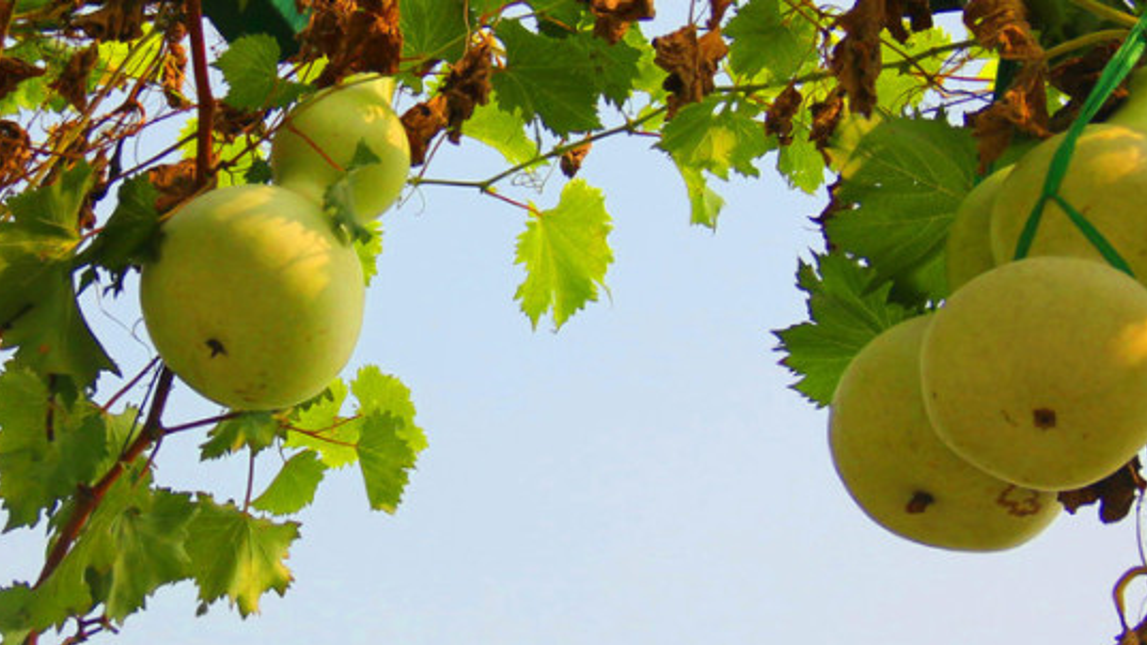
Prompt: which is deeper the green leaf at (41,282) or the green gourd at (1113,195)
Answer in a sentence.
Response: The green leaf is the more distant one.

